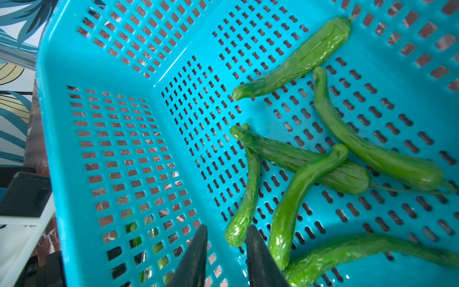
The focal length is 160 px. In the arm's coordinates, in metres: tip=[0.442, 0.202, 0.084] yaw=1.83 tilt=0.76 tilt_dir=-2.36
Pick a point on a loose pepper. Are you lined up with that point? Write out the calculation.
Loose pepper: pixel (245, 199)
Spot straight below the gripper: (249, 214)
Offset right in the picture ≈ -0.004 m
Offset up in the picture ≈ 0.011 m
Picture right, in the arm's axes = (cos(yaw), sin(yaw)) = (cos(1.83), sin(1.83)) = (-0.256, 0.967)
Picture up, in the arm's axes = (-sin(yaw), cos(yaw)) = (-0.967, -0.256)
Move = offset right × picture right + offset up × picture up = -0.004 × (-0.256, 0.967) + 0.011 × (-0.967, -0.256) = (-0.010, -0.007) m
New position = tip + move = (0.442, 0.202) + (-0.010, -0.007) = (0.432, 0.195) m
Distance to move = √((-0.010)² + (-0.007)²) = 0.012 m
Lined up (within 0.02 m)? 0.012 < 0.02, so yes
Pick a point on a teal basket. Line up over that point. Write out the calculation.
Teal basket: pixel (104, 62)
Spot straight below the gripper: (249, 214)
Offset right in the picture ≈ -0.153 m
Offset up in the picture ≈ 0.147 m
Picture right, in the arm's axes = (cos(yaw), sin(yaw)) = (cos(1.83), sin(1.83)) = (-0.256, 0.967)
Picture up, in the arm's axes = (-sin(yaw), cos(yaw)) = (-0.967, -0.256)
Move = offset right × picture right + offset up × picture up = -0.153 × (-0.256, 0.967) + 0.147 × (-0.967, -0.256) = (-0.103, -0.186) m
New position = tip + move = (0.442, 0.202) + (-0.103, -0.186) = (0.339, 0.016) m
Distance to move = √((-0.103)² + (-0.186)²) = 0.213 m
Lined up to begin with (within 0.02 m)? 0.213 ≥ 0.02, so no
